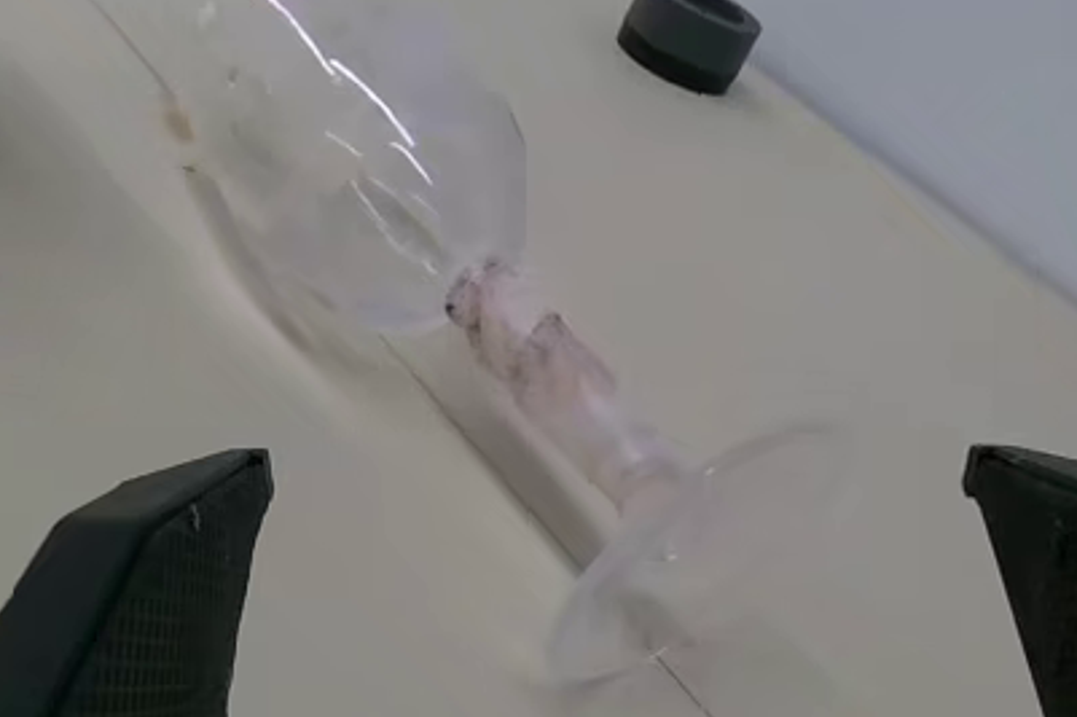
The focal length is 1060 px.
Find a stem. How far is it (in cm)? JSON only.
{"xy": [562, 385], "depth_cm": 23.1}
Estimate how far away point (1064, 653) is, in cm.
8.6
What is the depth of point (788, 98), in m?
0.59
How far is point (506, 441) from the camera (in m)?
0.26
